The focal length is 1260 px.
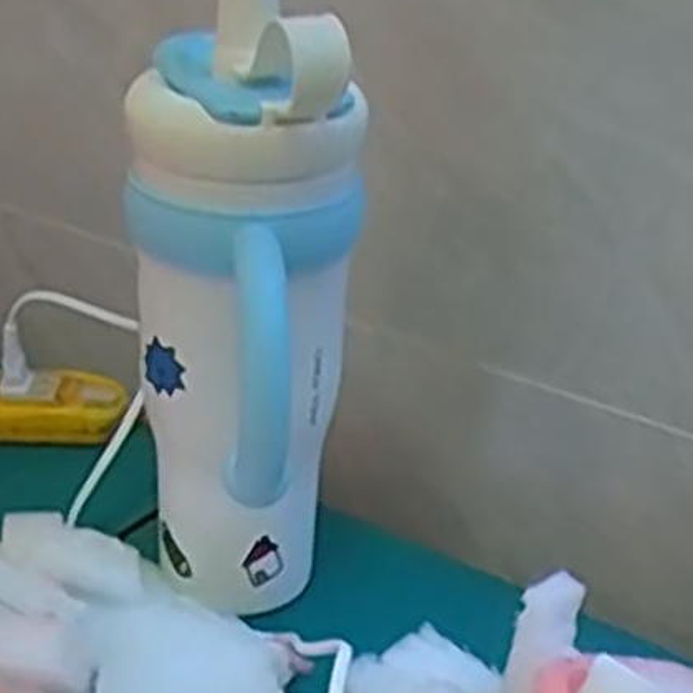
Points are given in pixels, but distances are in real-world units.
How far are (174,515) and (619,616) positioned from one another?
0.987 feet

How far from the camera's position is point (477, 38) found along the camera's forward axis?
2.310 ft

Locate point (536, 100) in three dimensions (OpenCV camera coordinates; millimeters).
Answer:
(102, -132, 690)

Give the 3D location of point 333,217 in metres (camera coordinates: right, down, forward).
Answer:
(-0.006, -0.053, 0.525)

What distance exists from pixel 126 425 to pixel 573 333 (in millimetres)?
260

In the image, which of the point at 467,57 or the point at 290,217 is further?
the point at 467,57

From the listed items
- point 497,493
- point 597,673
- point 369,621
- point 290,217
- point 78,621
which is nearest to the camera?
point 597,673

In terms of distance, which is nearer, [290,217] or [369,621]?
[290,217]

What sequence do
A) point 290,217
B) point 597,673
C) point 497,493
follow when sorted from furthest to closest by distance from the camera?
point 497,493
point 290,217
point 597,673

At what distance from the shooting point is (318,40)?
46.1 cm

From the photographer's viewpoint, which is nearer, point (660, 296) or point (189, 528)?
point (189, 528)

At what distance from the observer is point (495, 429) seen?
76.8 centimetres

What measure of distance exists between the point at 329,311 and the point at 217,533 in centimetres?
12.2

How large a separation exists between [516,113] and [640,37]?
0.082m

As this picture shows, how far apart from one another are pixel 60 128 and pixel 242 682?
0.534m

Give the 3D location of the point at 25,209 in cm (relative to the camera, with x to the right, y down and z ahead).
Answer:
(-25.1, -10.7, 98.2)

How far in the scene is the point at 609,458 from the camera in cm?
73.6

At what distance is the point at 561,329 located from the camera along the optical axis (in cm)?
72.8

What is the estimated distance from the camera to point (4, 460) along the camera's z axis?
72.6 centimetres

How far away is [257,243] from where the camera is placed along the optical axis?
0.493 metres

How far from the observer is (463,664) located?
558 mm

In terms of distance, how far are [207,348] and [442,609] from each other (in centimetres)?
20.1

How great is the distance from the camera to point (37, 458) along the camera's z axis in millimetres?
730
